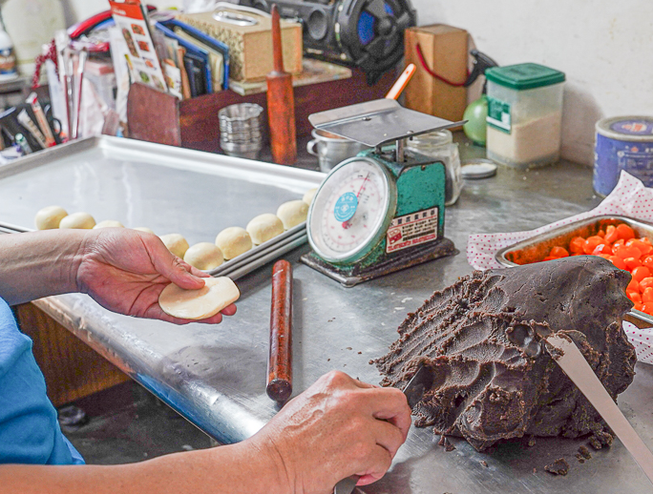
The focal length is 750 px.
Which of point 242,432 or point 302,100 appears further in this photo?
point 302,100

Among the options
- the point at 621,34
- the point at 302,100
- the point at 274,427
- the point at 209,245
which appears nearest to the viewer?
the point at 274,427

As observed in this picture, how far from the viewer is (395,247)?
148cm

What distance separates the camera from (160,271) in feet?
4.21

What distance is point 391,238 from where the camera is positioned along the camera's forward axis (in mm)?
1460

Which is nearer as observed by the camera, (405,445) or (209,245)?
(405,445)

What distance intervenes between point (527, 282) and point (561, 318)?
0.21ft

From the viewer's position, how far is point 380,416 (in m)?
0.94

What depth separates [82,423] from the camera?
2.26 meters

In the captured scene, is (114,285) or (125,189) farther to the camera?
(125,189)

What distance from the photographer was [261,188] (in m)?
2.01

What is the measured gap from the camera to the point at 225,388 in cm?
115

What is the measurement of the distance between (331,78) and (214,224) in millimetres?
777

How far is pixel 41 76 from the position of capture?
4.01m

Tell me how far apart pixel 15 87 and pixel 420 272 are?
11.0ft

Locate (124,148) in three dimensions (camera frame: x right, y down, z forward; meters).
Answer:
(-0.64, -0.31, 2.34)

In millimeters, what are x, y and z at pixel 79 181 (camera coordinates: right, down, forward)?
(-708, -188, 2120)

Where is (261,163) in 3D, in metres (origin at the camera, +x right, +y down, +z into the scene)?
(-0.18, -0.23, 2.09)

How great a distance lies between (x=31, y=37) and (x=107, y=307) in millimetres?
3473

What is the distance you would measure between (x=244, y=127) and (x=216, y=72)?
221mm

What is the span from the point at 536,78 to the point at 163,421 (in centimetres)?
144

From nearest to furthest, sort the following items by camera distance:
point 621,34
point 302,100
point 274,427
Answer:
point 274,427 < point 621,34 < point 302,100

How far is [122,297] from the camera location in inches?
51.0
